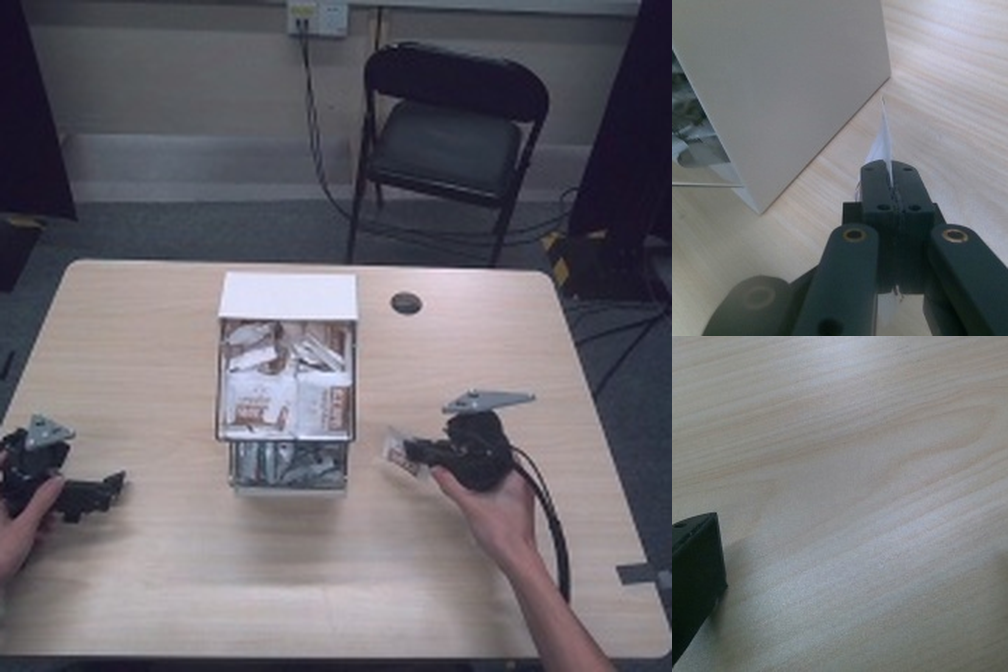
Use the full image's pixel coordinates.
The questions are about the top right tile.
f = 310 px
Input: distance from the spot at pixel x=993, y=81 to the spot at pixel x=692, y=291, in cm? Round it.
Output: 21cm.
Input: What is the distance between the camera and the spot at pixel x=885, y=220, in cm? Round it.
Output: 8cm.
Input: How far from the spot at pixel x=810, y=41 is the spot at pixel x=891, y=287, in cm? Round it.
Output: 11cm.
